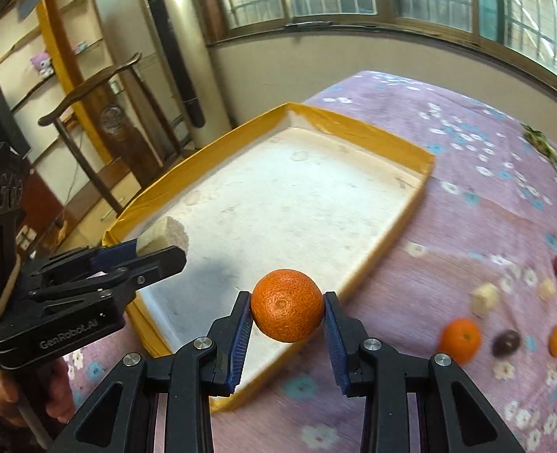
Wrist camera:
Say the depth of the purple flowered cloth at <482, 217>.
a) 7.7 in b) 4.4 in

a

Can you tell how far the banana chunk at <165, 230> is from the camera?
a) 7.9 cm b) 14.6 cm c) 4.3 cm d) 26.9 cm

b

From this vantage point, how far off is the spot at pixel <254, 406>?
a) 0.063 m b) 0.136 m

b

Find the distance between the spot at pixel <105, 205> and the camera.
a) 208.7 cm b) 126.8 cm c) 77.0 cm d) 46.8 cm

b

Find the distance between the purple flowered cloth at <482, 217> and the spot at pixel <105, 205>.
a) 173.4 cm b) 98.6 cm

a

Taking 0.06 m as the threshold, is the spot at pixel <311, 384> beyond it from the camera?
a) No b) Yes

b

